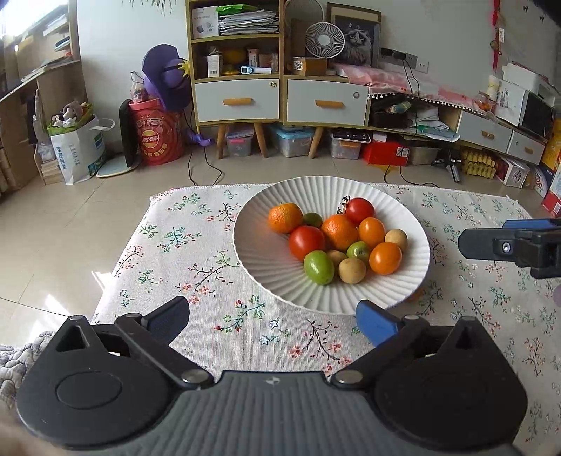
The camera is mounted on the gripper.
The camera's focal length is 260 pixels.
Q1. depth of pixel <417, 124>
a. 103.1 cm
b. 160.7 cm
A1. a

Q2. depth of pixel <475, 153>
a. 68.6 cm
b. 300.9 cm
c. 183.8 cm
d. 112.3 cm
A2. d

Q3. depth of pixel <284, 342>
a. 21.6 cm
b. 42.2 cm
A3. a

